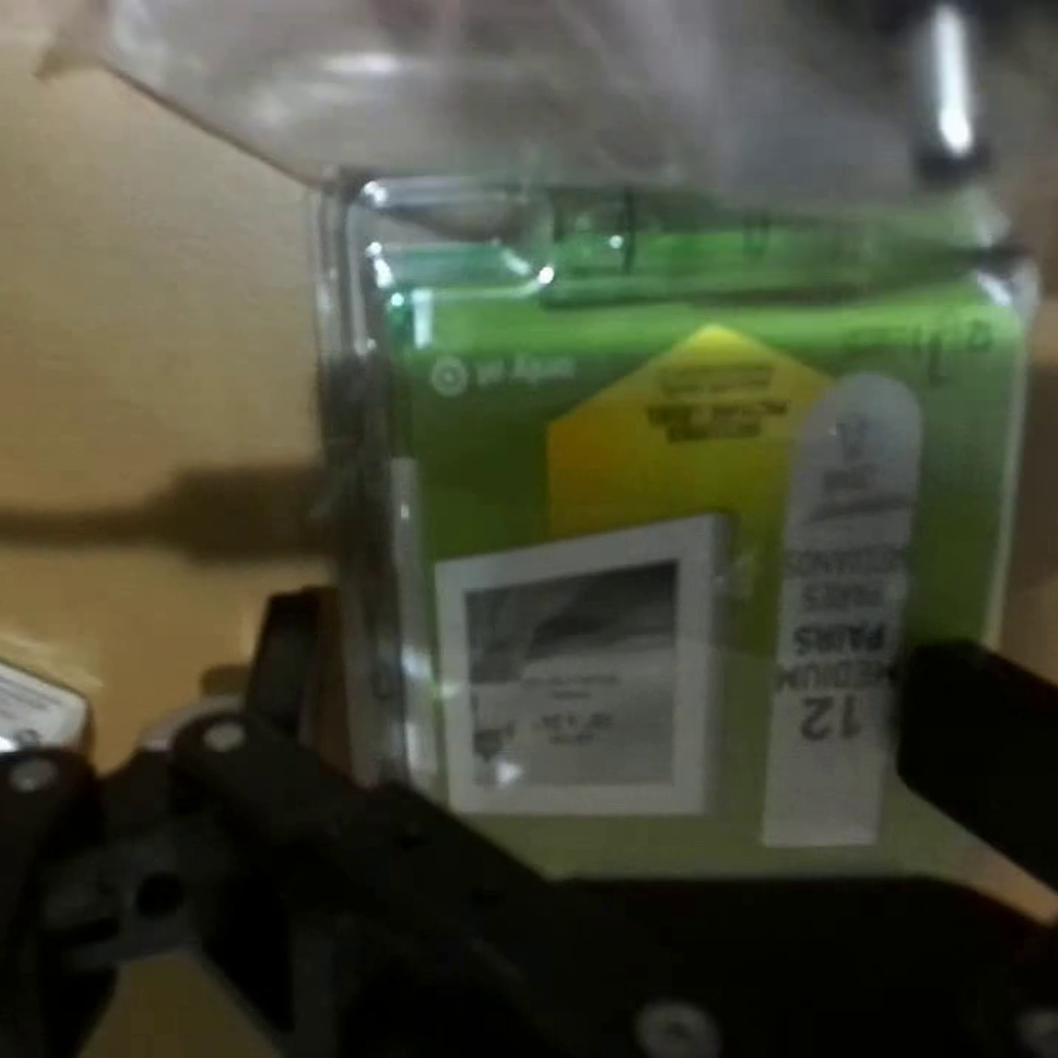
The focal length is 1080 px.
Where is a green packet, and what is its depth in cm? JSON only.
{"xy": [670, 394], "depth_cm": 13.7}
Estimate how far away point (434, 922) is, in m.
0.082
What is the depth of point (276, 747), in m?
0.113
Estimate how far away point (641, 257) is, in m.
0.139
